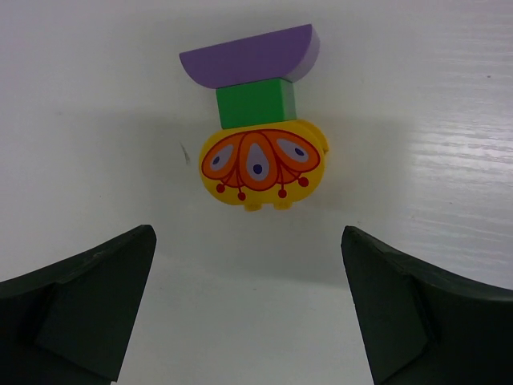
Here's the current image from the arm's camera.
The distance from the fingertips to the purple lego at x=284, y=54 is 8.1 centimetres.
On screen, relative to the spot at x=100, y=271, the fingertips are higher.
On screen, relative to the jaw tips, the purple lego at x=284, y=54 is higher.
